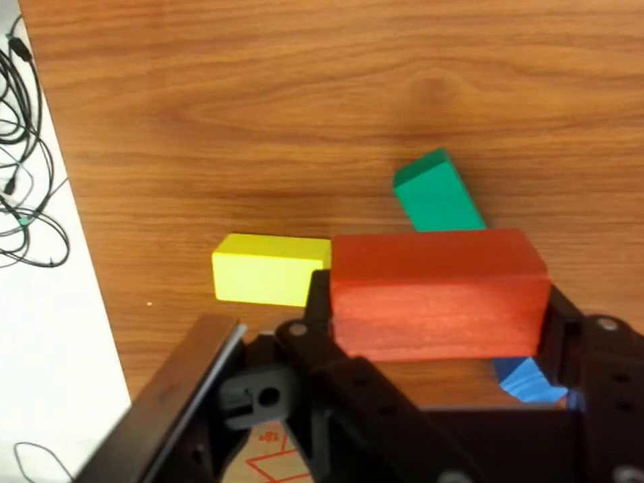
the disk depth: no disk in view
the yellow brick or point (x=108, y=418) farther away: point (x=108, y=418)
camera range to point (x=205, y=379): 10.1 centimetres
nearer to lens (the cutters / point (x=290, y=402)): not in frame
